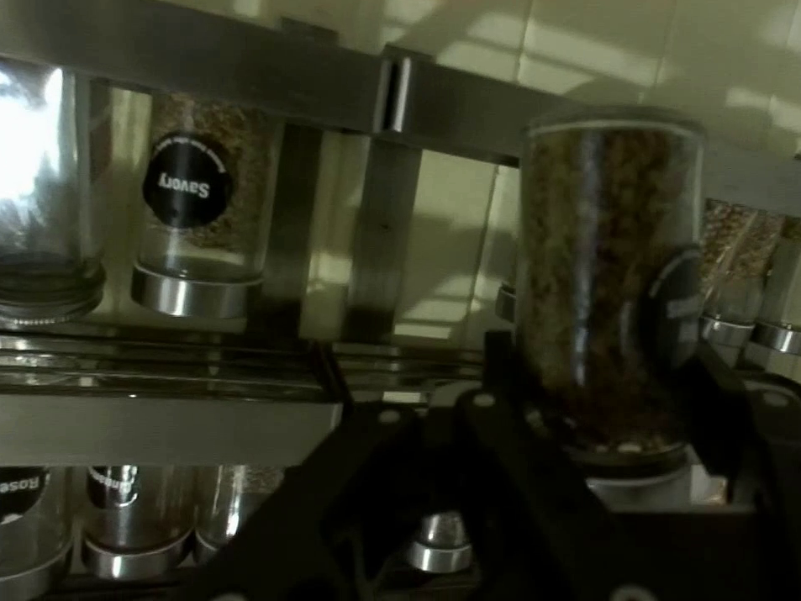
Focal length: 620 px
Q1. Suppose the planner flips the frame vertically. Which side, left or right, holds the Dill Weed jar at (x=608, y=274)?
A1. right

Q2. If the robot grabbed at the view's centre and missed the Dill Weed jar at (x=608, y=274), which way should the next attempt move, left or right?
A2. right

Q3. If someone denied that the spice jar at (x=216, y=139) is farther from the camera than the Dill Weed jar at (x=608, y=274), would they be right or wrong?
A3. wrong

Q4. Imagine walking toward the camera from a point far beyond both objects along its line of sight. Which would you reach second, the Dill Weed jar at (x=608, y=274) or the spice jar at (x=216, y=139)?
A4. the Dill Weed jar

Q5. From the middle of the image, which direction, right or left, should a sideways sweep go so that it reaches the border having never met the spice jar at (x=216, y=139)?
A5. right

